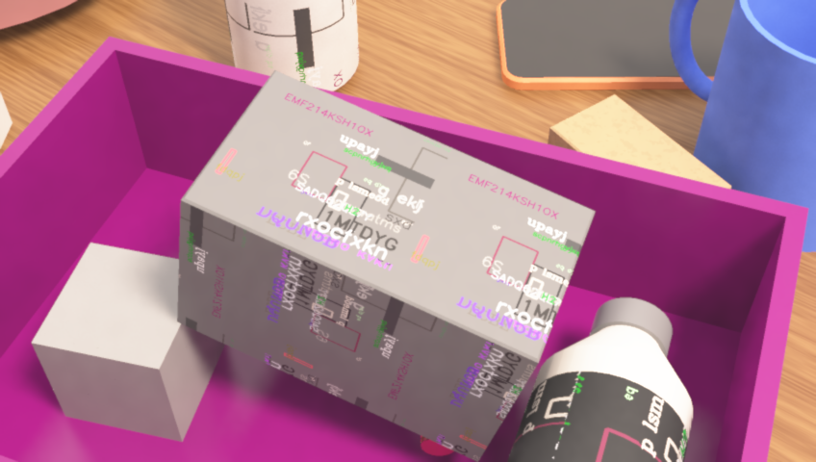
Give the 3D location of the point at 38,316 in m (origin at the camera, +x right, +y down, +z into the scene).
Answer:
(-0.158, 0.036, 0.449)

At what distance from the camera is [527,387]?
1.388ft

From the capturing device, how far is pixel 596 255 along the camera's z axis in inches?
17.26

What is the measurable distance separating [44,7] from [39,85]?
0.162 feet

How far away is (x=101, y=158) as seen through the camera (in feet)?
1.53

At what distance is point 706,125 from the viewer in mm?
478

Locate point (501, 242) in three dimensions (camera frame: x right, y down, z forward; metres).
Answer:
(0.030, 0.004, 0.337)

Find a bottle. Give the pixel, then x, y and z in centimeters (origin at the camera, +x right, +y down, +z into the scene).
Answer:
[609, 395], at (6.7, 5.5, 34.8)

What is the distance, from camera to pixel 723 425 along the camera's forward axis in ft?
1.34

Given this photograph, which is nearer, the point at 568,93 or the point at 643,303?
the point at 643,303

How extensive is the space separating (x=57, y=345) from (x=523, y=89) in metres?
0.28

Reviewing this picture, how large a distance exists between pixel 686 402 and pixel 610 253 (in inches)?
3.44

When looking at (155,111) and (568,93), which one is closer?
(155,111)

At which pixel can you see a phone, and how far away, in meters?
(602, 43), 0.563 meters

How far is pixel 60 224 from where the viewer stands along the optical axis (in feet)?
1.48

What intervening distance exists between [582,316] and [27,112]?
303 millimetres

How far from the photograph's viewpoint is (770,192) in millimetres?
455

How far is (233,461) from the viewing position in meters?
0.40

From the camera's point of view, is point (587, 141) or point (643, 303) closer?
point (643, 303)
